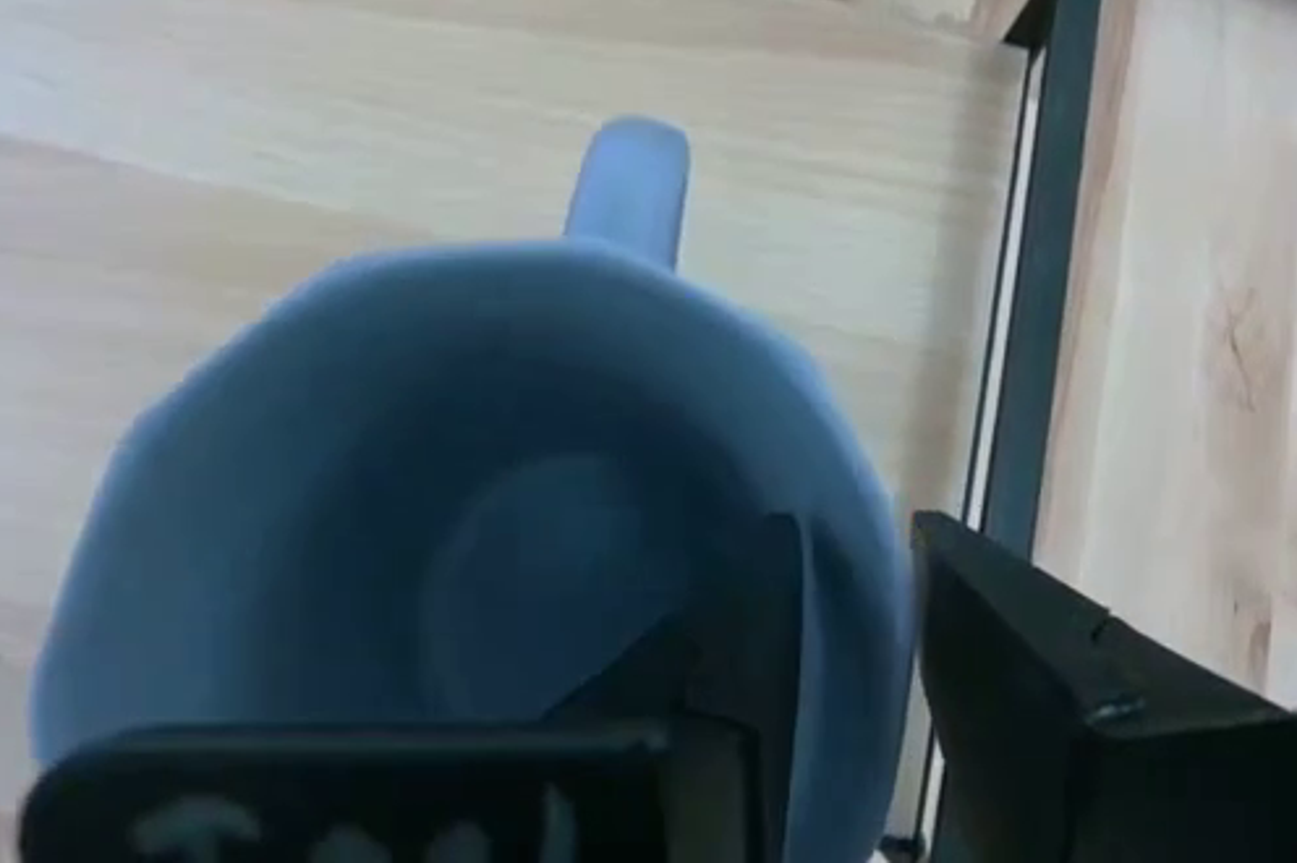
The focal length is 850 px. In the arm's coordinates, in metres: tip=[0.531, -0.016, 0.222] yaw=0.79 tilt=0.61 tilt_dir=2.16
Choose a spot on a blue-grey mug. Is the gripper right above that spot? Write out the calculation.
Blue-grey mug: pixel (417, 500)
Going straight down, the gripper lands at: (764, 568)
Gap right in the picture: about -0.063 m
Gap up in the picture: about 0.008 m
Picture right, in the arm's axes = (cos(yaw), sin(yaw)) = (cos(0.79), sin(0.79)) = (0.704, 0.710)
Picture up, in the arm's axes = (-sin(yaw), cos(yaw)) = (-0.710, 0.704)
Move = gap right * picture right + gap up * picture up = -0.063 * (0.704, 0.710) + 0.008 * (-0.710, 0.704) = (-0.050, -0.039) m
Goal = tip + move = (0.531, -0.016) + (-0.050, -0.039) = (0.481, -0.055) m
Length of the move = sqrt((-0.050)^2 + (-0.039)^2) = 0.063 m
Lined up (within 0.02 m)? 0.063 >= 0.02, so no
